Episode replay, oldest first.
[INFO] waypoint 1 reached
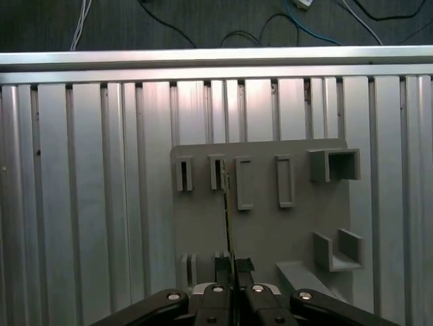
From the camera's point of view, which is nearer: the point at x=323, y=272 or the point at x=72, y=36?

The point at x=323, y=272.

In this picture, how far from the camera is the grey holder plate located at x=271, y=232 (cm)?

About 31.0 centimeters.

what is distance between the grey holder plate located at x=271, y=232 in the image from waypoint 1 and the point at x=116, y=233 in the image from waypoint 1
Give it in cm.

About 17.9 centimeters.

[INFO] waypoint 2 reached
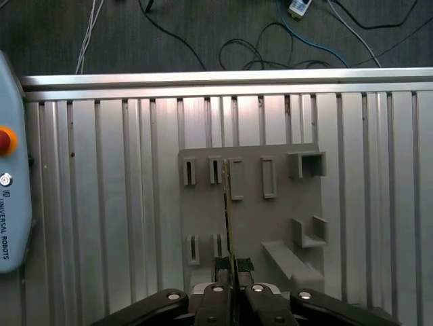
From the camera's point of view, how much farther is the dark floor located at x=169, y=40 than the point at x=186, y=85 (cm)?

About 80.7 centimeters.

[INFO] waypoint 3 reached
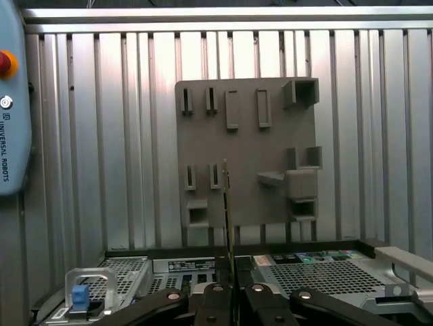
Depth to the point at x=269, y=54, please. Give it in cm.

About 40.7 centimeters.

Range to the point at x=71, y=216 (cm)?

About 39.5 centimeters.

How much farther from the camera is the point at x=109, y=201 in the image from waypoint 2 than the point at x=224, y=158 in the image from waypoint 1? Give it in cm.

10.3 centimeters.

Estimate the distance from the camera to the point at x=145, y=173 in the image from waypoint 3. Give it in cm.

About 39.9 centimeters.

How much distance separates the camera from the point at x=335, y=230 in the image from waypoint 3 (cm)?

About 41.4 centimeters.

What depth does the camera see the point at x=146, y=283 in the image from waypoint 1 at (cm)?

About 31.3 centimeters.

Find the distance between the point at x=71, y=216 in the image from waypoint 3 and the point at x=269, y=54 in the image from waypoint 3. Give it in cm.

About 38.3 centimeters.

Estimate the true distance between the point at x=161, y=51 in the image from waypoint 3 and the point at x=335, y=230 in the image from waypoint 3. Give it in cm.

About 38.0 centimeters.

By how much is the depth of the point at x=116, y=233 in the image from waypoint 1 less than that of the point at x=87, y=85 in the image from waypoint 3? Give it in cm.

8.5 centimeters.

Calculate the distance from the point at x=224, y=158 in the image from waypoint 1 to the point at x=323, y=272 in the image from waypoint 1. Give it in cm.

About 18.0 centimeters.

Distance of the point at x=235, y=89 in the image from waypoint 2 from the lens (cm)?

About 39.4 centimeters.

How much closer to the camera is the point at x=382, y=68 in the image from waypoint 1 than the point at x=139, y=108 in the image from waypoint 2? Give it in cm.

7.0 centimeters.

